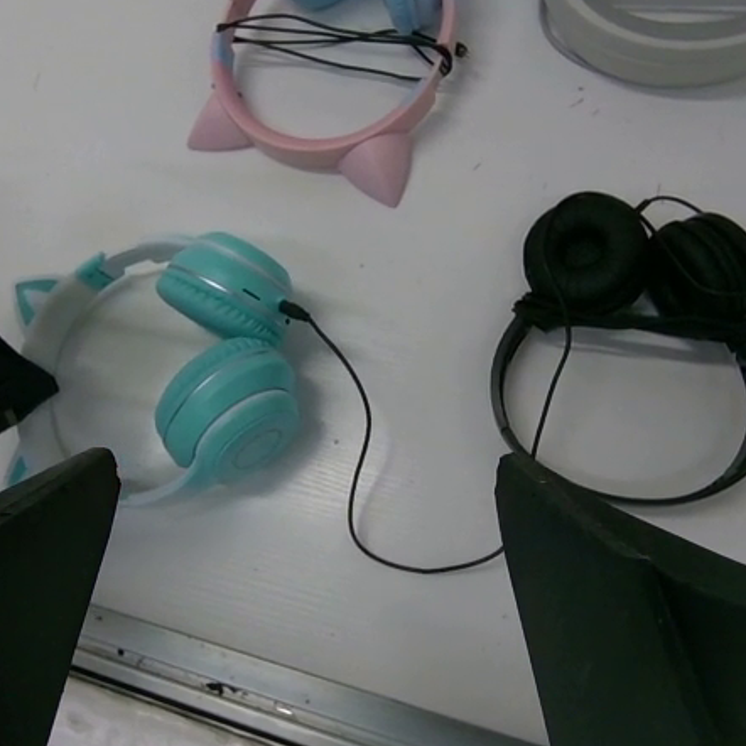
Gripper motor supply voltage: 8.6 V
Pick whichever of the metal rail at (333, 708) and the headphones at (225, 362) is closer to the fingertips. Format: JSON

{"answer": "headphones"}

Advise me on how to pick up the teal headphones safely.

Grip them gently by the headband and avoid pulling on the cable plugged into the ear cup.

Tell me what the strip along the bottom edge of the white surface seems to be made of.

Silvery metal

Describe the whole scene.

Several pairs of headphones lie on a white surface, including a teal pair, a black pair and a pink pair with pointed cat ears. A round grey object is partly visible in the top right corner, and dark gripper fingers reach in from the bottom. A metal strip runs along the lower edge of the surface.

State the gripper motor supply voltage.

8.6 V

